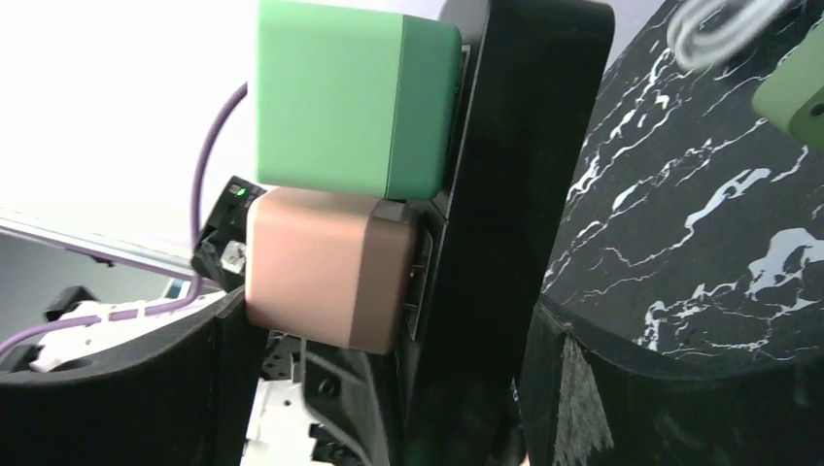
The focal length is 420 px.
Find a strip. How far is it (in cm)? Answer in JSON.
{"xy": [496, 194], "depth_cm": 9.6}
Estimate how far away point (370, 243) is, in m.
0.102
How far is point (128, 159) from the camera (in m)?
0.591
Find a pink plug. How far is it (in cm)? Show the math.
Position in the image: (322, 267)
Endpoints: (245, 254), (410, 281)
Apparent span = √((410 - 245)² + (281 - 254)²) = 167 px
Real span ≈ 4.4 cm
Depth = focal length × real span / apparent span = 420 × 4.4 / 167 = 11.1 cm
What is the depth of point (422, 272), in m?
0.110
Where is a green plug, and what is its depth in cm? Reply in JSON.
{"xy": [351, 97], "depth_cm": 9.2}
